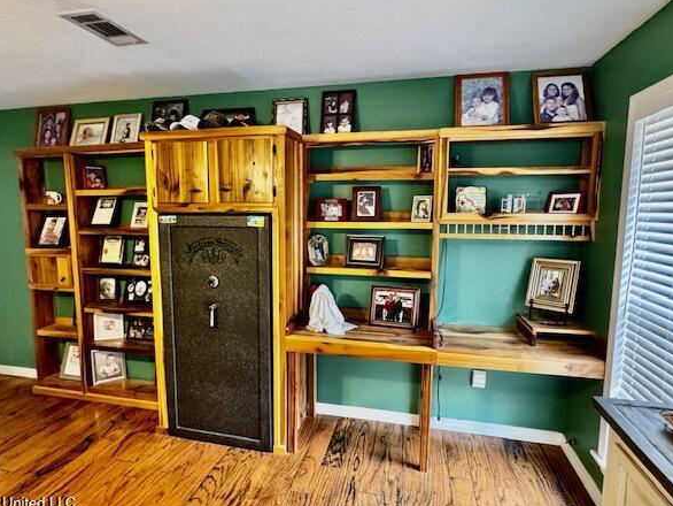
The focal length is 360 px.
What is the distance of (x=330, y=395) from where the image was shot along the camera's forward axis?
2.87 m

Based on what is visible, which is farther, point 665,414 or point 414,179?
point 414,179

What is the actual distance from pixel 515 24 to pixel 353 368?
236 centimetres

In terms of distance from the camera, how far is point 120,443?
2466mm

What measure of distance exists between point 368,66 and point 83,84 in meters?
2.04

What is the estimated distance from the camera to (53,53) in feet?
6.64

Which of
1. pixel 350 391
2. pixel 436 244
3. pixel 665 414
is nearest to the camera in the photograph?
pixel 665 414

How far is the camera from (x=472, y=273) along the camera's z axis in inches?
101

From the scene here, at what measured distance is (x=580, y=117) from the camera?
223 cm

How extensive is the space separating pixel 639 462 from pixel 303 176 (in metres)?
2.15

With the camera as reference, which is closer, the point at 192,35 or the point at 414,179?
the point at 192,35

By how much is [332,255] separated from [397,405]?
1.24 meters

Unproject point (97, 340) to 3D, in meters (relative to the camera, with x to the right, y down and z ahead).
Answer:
(-2.08, 0.76, 3.08)

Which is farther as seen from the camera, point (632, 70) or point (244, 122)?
point (244, 122)

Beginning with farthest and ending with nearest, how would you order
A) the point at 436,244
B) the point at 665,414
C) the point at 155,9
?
the point at 436,244 > the point at 155,9 > the point at 665,414

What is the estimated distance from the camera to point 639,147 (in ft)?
5.88

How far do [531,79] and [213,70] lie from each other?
2047mm

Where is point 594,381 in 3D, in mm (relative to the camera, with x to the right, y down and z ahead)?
(1517, 755, 2159)

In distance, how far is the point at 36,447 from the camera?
241 cm

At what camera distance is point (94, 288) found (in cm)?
309

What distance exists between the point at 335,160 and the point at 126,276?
207 centimetres

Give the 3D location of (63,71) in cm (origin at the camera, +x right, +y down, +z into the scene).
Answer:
(-178, -118, 231)

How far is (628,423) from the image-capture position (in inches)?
47.0
